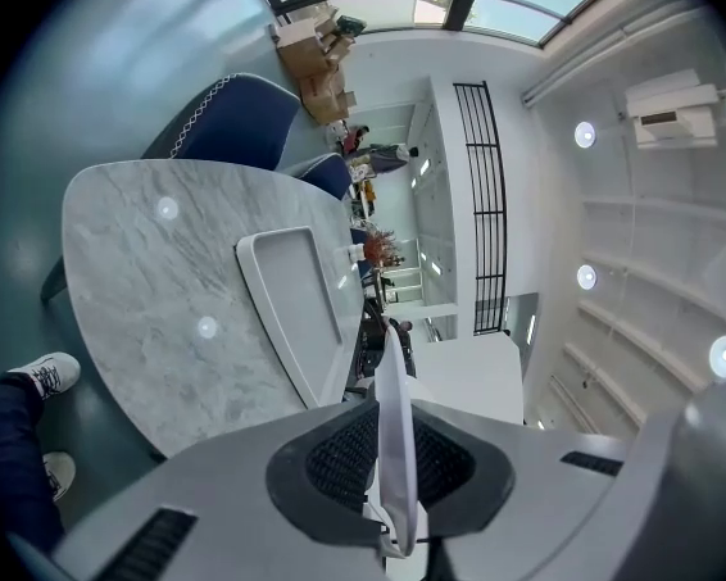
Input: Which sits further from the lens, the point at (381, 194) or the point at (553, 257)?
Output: point at (381, 194)
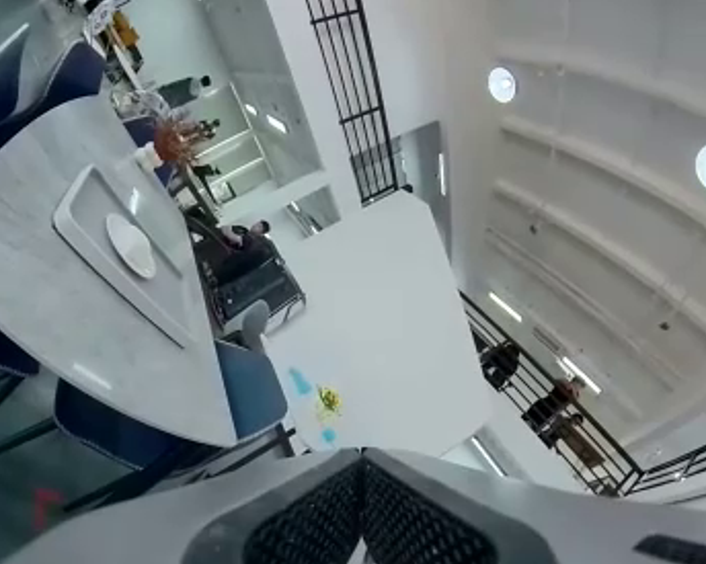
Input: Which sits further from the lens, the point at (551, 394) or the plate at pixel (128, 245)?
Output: point at (551, 394)
